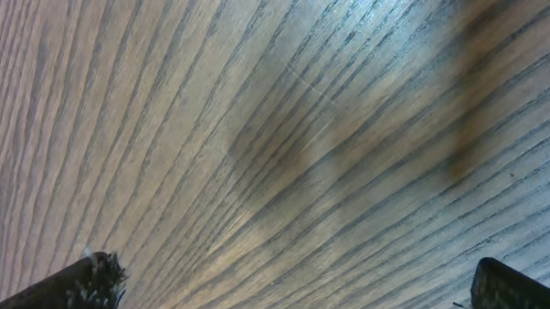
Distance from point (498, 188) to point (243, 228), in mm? 102
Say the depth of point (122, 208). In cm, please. 18.8
